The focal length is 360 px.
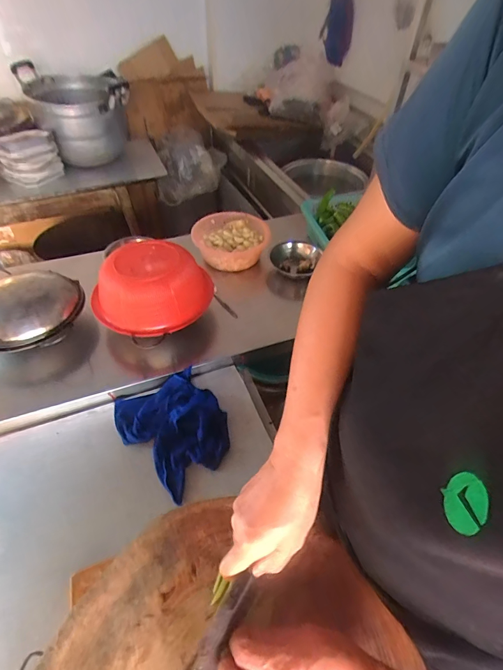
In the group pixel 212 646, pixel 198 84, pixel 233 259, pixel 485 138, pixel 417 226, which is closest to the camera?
pixel 485 138

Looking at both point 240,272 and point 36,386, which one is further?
point 240,272

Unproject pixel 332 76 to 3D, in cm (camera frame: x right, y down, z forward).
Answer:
(30.1, -95.4, 134.7)

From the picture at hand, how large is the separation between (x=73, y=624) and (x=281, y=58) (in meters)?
1.80

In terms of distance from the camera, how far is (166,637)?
1.278ft

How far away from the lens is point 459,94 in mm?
242

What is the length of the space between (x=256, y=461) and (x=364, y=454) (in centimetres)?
35.6

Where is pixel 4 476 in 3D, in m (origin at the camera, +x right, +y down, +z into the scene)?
(-0.395, 0.227, 0.583)

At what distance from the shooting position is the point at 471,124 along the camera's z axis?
23.4 cm

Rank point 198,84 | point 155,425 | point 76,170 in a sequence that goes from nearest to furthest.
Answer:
point 155,425 < point 76,170 < point 198,84

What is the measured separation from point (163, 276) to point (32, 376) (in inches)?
12.91

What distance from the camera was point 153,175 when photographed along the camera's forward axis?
134.3 centimetres

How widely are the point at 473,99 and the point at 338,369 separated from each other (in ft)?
0.83

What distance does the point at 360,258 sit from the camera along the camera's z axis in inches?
14.75

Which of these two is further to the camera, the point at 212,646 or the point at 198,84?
the point at 198,84

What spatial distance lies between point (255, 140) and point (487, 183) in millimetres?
1260

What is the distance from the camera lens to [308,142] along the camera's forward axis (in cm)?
137.3

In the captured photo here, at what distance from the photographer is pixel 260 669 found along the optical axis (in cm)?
33.2

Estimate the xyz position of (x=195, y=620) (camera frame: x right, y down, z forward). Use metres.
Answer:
(-0.061, 0.314, 0.400)

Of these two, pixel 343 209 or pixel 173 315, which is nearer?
pixel 173 315

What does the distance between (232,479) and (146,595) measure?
0.754 ft

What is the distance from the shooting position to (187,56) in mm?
1309

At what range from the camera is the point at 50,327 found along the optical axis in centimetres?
70.1
